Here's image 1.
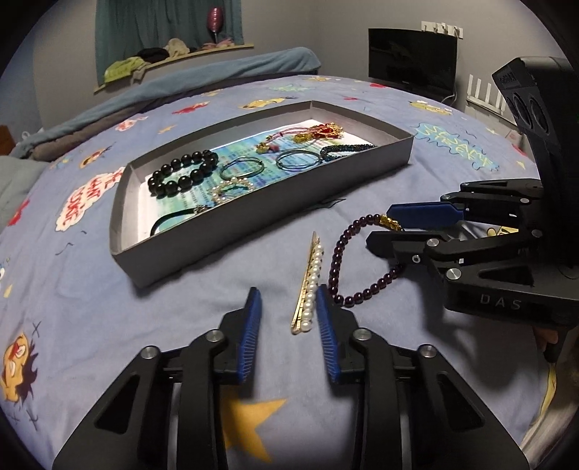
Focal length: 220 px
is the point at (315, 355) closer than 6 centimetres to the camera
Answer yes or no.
no

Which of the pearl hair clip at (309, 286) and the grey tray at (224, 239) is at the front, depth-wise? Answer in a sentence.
The pearl hair clip is nearer.

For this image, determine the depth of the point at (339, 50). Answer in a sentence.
I'd say 150.6 centimetres.

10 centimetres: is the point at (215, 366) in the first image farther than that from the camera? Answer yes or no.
no

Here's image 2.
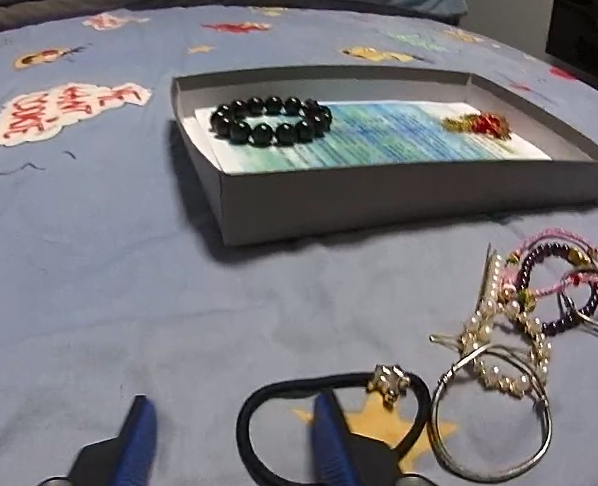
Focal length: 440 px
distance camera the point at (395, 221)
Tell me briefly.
21.5 centimetres or so.

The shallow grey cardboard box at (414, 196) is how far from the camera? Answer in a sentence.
The shallow grey cardboard box at (414, 196) sits about 20.9 centimetres away.

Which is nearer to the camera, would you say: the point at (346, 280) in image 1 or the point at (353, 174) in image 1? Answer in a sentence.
That would be the point at (346, 280) in image 1.

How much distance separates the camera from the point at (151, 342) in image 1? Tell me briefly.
Roughly 10.1 centimetres from the viewpoint.

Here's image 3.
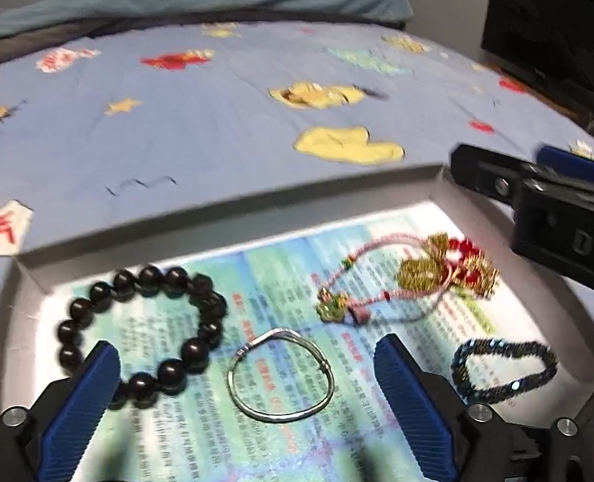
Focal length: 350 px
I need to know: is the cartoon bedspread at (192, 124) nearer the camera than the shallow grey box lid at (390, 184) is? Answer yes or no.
no

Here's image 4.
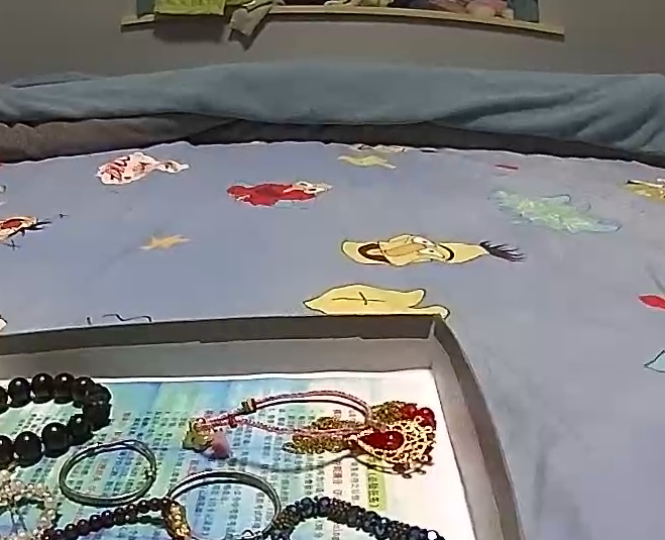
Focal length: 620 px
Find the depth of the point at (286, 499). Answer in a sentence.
I'd estimate 24.7 centimetres.

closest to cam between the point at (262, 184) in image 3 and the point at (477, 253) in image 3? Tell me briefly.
The point at (477, 253) in image 3.

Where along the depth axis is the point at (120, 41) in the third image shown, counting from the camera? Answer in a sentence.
It's roughly 64.6 centimetres from the lens.

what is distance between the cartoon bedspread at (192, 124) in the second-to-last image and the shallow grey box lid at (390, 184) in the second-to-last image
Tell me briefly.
Estimated: 21.3 centimetres.

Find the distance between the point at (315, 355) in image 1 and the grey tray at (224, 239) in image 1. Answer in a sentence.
It's about 9.3 centimetres.

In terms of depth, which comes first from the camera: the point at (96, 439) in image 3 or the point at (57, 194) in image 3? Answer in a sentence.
The point at (96, 439) in image 3 is in front.

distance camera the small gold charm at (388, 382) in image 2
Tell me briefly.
About 13.6 centimetres from the camera.

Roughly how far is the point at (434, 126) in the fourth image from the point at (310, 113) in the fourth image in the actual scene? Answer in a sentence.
I get 23.0 centimetres.

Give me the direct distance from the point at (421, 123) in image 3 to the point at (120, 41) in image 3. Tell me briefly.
Close to 69.4 centimetres.

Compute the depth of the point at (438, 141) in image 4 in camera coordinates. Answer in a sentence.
That's 113.9 centimetres.

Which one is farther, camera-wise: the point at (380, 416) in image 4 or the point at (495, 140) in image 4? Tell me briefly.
The point at (495, 140) in image 4, I'd say.

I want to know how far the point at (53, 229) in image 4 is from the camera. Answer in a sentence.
The depth is 67.4 centimetres.

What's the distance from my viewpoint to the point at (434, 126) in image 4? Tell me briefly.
Somewhere near 113.6 centimetres.

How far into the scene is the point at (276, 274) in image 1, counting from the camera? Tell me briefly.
Roughly 13.1 centimetres.

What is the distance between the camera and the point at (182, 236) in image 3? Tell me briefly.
Roughly 18.8 centimetres.

